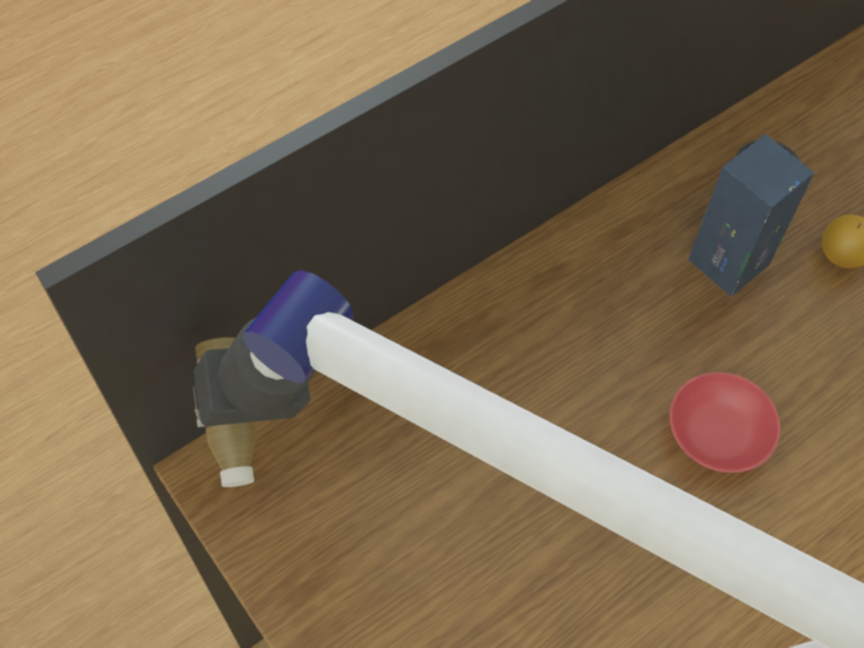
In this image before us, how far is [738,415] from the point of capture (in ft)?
4.379

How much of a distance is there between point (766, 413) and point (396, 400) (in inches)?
25.16

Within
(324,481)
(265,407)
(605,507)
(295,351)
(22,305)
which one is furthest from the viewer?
(22,305)

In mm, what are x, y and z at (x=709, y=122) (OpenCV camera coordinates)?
(366, -265, 1546)

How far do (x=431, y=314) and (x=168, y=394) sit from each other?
343mm

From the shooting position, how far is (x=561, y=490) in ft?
2.523

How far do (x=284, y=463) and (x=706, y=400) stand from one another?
48.3 cm

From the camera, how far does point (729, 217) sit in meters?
1.321

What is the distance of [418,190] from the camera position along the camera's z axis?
1213 millimetres

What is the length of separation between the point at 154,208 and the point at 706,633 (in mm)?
704

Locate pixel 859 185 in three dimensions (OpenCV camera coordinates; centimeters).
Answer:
(54.7, -17.6, 149.8)

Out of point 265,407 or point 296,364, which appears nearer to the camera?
point 296,364

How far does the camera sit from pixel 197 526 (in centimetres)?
127.0

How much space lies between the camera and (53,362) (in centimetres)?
229.3

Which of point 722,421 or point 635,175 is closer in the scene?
point 722,421

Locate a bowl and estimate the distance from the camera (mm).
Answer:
(724, 422), 1330 mm

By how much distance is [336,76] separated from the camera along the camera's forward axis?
265.2 centimetres

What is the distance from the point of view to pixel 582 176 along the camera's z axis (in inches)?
56.53
